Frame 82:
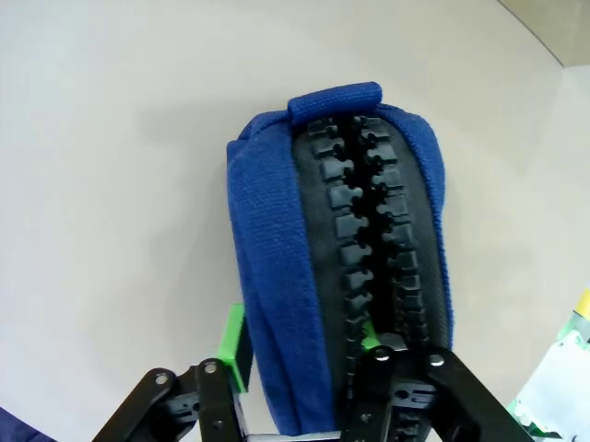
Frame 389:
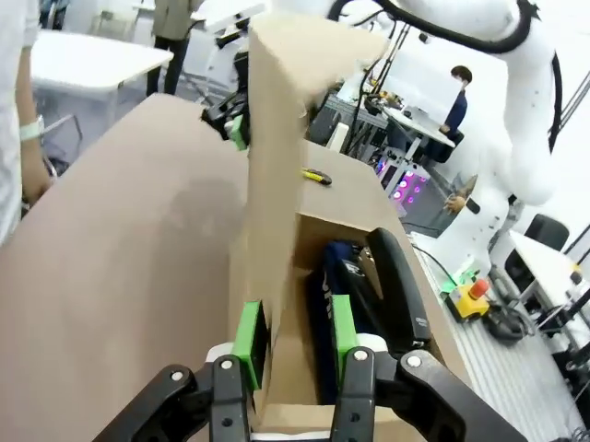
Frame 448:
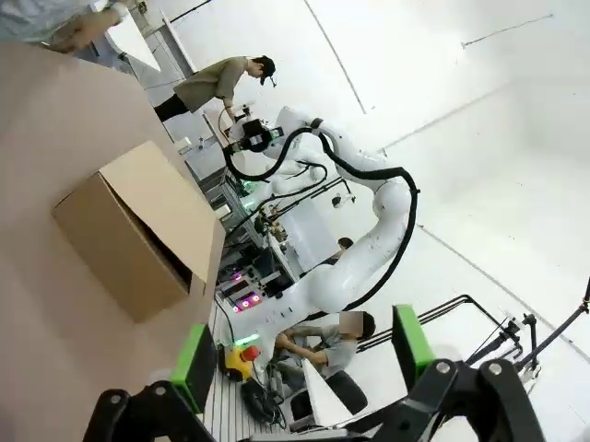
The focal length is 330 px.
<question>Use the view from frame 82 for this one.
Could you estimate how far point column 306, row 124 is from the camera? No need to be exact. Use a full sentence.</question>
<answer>Relative to the camera, point column 306, row 124 sits at a depth of 109 mm.</answer>
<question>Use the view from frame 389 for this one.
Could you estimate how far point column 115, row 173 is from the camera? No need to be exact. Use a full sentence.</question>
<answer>Point column 115, row 173 lies at roughly 434 mm from the camera.</answer>
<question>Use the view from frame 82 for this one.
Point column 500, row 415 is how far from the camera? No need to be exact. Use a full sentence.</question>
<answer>Point column 500, row 415 lies at roughly 69 mm from the camera.</answer>
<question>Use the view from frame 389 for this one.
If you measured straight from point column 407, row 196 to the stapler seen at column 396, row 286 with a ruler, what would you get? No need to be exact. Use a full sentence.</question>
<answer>A string stretched from point column 407, row 196 to the stapler seen at column 396, row 286 would measure 2571 mm.</answer>
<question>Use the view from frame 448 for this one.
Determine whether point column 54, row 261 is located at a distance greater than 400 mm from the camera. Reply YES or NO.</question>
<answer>NO</answer>
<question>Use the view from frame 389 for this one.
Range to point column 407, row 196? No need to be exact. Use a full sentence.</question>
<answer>The distance between the lens and point column 407, row 196 is 2675 mm.</answer>
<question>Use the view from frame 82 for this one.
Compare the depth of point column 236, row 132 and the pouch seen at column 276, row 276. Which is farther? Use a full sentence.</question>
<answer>Out of point column 236, row 132 and the pouch seen at column 276, row 276, the one further from the camera is point column 236, row 132.</answer>
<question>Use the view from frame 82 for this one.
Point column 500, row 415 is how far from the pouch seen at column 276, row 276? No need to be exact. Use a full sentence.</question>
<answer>A string stretched from the pouch seen at column 276, row 276 to point column 500, row 415 would measure 77 mm.</answer>
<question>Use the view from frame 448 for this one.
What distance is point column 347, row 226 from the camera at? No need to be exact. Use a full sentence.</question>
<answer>The camera's distance to point column 347, row 226 comes out to 3614 mm.</answer>
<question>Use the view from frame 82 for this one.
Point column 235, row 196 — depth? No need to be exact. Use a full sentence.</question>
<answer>The depth of point column 235, row 196 is 99 mm.</answer>
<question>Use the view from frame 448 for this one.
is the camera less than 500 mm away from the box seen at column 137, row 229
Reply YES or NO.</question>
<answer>YES</answer>
